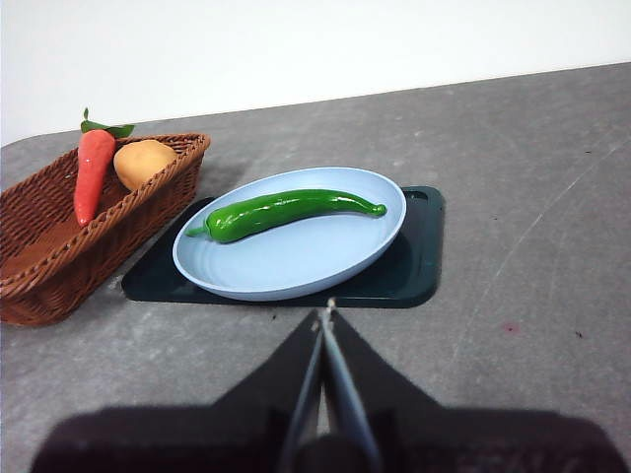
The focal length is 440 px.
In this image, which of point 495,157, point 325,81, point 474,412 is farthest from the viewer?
point 325,81

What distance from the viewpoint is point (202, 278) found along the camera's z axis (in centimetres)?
35.3

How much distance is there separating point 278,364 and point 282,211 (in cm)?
31.4

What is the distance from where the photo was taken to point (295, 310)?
324mm

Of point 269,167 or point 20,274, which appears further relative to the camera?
point 269,167

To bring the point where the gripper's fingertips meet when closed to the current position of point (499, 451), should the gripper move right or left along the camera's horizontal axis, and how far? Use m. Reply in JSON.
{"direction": "right", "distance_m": 0.020}

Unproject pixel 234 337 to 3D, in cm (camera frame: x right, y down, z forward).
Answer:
(-6.3, 7.2, 31.3)

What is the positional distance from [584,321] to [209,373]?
0.23 m

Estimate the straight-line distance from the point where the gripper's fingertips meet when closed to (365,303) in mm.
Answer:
196

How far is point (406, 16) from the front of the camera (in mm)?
641

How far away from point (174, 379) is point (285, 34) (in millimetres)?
575

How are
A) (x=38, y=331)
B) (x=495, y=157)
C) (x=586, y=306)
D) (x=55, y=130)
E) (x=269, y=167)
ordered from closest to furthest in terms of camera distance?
(x=586, y=306)
(x=38, y=331)
(x=495, y=157)
(x=269, y=167)
(x=55, y=130)

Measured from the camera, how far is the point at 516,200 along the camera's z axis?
38.3 centimetres

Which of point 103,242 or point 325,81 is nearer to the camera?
point 103,242

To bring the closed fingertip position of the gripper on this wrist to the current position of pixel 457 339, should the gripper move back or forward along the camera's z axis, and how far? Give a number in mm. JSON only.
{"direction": "forward", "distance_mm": 149}

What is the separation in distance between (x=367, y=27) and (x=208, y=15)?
25.3cm

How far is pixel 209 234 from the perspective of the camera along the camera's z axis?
1.315 ft

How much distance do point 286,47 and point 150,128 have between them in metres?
0.29

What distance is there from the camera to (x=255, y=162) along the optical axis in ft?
1.89

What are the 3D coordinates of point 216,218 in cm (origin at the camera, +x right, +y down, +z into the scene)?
(-9.6, -1.5, 39.7)

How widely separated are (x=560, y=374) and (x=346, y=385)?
198 millimetres

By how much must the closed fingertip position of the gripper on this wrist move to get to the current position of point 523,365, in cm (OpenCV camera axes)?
(11.0, 4.3, 12.6)

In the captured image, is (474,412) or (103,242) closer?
(474,412)

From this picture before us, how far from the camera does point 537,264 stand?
31.3 centimetres

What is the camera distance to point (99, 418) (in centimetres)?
5.6

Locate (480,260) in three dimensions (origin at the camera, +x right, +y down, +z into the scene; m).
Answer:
(0.116, 0.019, 0.328)

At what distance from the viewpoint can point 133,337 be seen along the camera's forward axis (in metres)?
0.33
